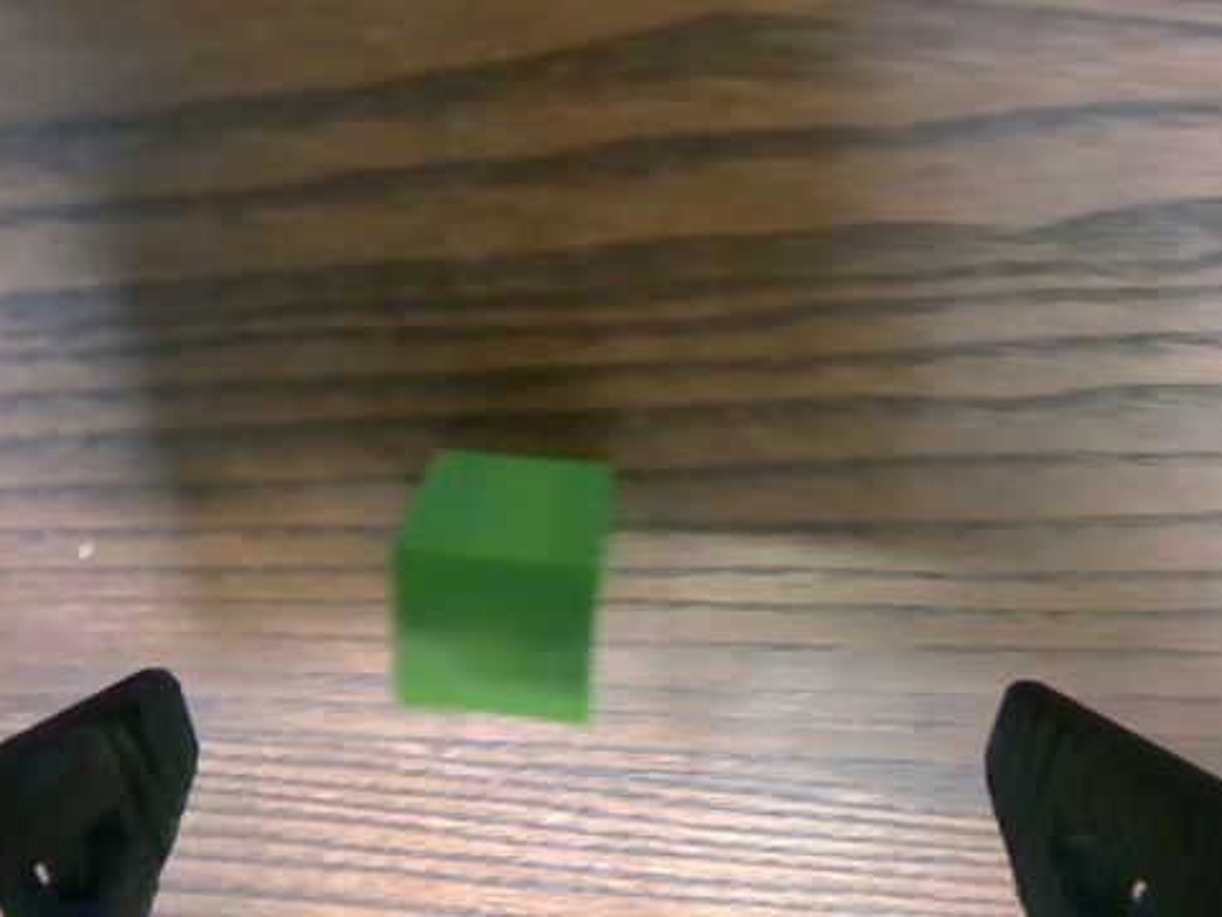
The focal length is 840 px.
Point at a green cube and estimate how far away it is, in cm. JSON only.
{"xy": [500, 538], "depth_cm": 10.1}
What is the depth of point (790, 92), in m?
0.099
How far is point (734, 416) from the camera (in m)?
0.117
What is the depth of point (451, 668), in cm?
10.4
